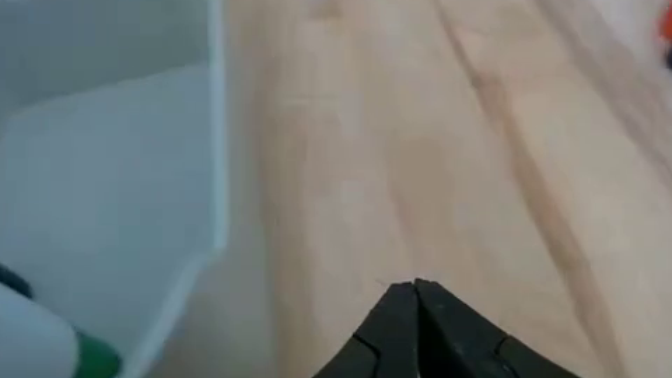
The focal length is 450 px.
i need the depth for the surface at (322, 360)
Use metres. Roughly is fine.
0.14 metres
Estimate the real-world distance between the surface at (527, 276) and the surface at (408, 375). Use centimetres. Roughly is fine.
10 centimetres
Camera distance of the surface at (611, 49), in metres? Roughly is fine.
0.20 metres
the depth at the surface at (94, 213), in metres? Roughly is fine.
0.19 metres
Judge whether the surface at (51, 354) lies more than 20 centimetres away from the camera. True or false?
false
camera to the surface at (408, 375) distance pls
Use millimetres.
61 millimetres
